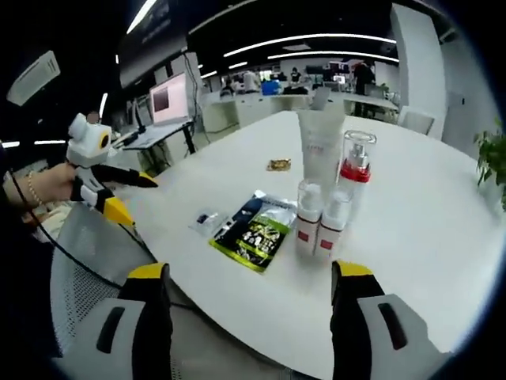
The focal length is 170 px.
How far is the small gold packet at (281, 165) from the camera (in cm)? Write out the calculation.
Actual size ≈ 6.3 cm
Edge pixels: (268, 165), (290, 165)
Size in pixels = 290 − 268 = 22 px
Depth = focal length × actual size ÷ size in pixels = 170 × 6.3 ÷ 22 = 48.7 cm
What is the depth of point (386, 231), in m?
0.217
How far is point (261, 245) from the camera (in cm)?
25.6
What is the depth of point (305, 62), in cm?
387.3
